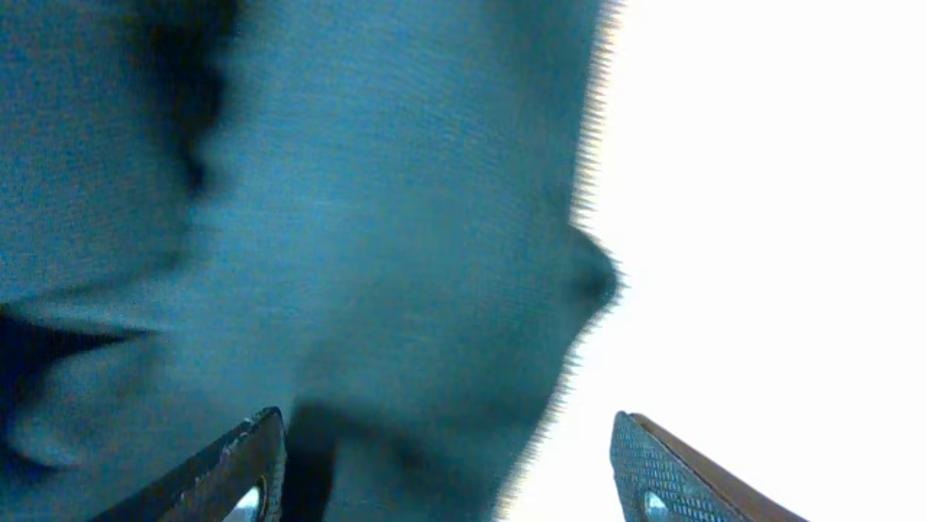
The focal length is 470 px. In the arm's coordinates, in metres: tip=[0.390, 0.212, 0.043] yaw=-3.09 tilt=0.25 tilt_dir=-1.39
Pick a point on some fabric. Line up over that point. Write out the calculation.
Fabric: at (368, 292)
Where the gripper would land: (464, 350)
Offset right in the image ~ -0.028 m
Offset up in the image ~ 0.017 m
Image right, in the arm's axes = (cos(yaw), sin(yaw)) = (cos(-3.09), sin(-3.09)) = (-0.999, -0.052)
Image up, in the arm's axes = (-sin(yaw), cos(yaw)) = (0.052, -0.999)
Move = offset right * image right + offset up * image up = -0.028 * (-0.999, -0.052) + 0.017 * (0.052, -0.999) = (0.029, -0.016) m
Target = tip + move = (0.390, 0.212) + (0.029, -0.016) = (0.419, 0.196) m
Length of the move = sqrt(0.029**2 + (-0.016)**2) = 0.033 m
Lined up already (within 0.02 m)? 0.033 >= 0.02, so no
